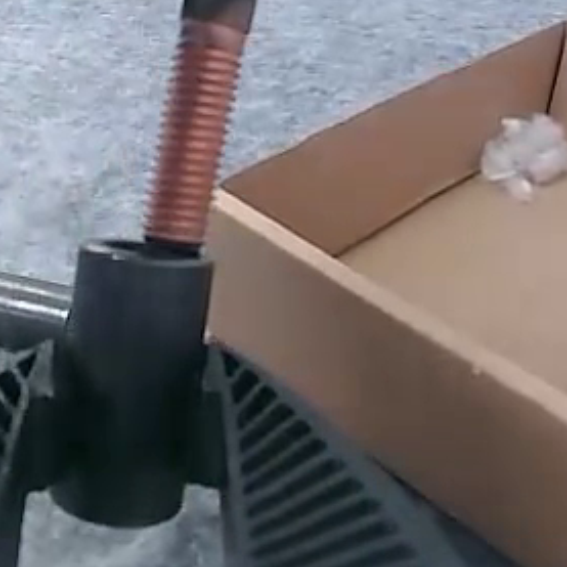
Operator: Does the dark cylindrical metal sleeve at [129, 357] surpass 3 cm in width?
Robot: No.
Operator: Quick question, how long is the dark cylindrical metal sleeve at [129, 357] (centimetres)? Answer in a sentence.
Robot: I'd guess 3.5 cm.
